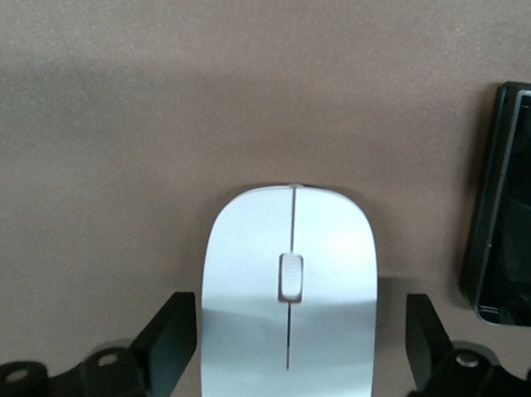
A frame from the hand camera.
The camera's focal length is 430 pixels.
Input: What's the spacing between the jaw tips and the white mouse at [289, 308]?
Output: 0.033 m.
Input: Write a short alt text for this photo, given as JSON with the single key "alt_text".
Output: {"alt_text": "A white computer mouse between two black gripper fingers on a brownish-grey surface, with a black object partly in view at the right edge."}
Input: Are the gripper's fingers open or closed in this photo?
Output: The gripper's fingers are open.
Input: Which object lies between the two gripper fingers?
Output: A white computer mouse
